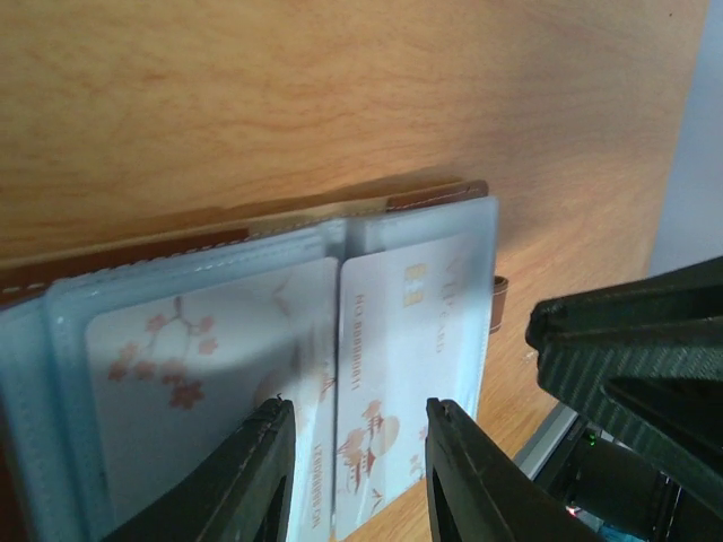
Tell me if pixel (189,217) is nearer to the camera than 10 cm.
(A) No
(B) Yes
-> B
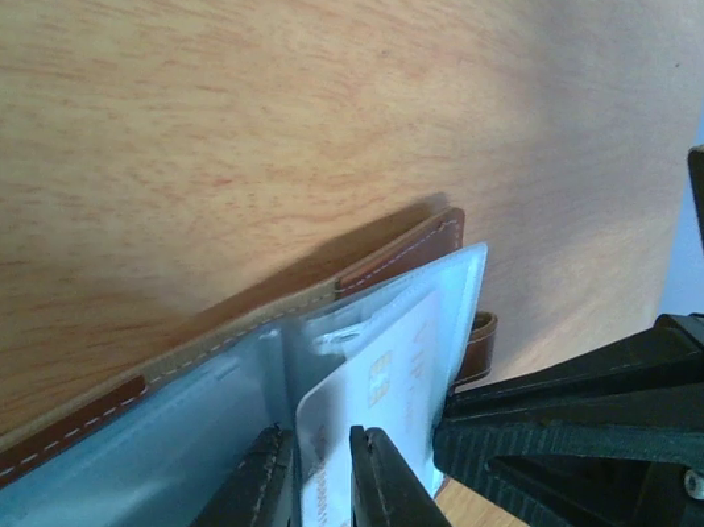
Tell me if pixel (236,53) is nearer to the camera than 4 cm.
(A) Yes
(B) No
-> B
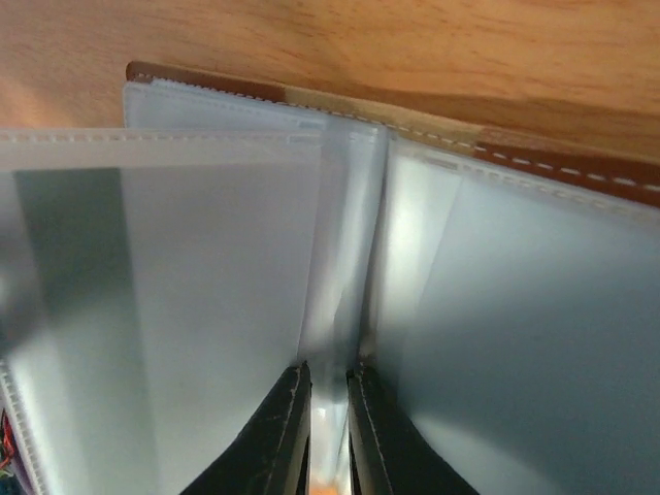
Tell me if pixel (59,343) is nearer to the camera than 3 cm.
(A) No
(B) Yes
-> A
